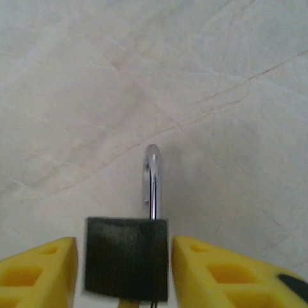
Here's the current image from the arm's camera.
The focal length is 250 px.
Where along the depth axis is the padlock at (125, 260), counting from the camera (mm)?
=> 85 mm
